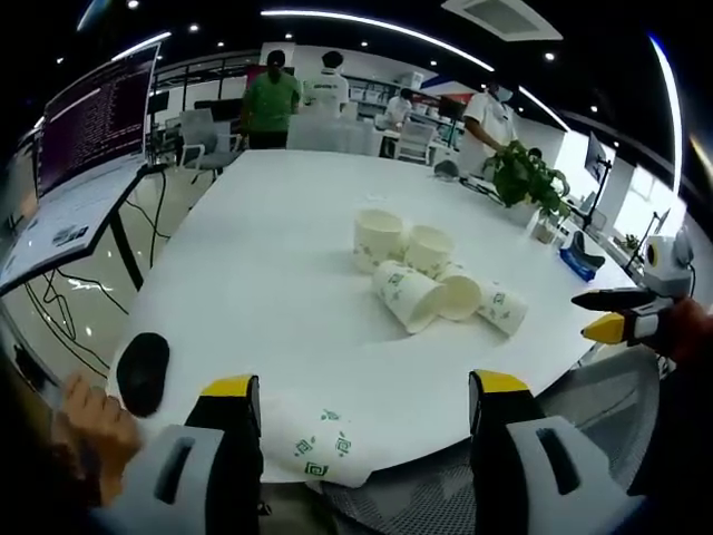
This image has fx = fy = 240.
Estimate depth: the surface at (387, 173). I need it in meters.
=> The depth is 0.900 meters.
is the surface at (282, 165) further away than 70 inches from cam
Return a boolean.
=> false
